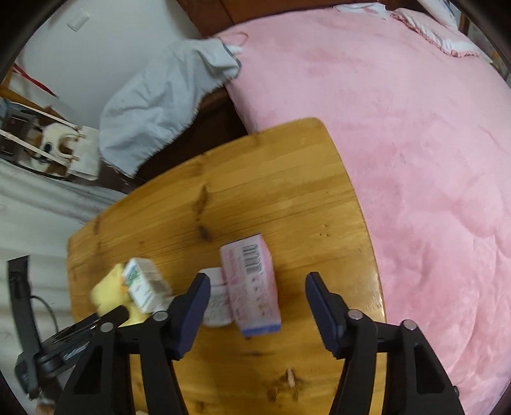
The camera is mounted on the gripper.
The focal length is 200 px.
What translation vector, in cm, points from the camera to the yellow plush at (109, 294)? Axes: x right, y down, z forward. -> (-19.2, 8.9, 18.8)
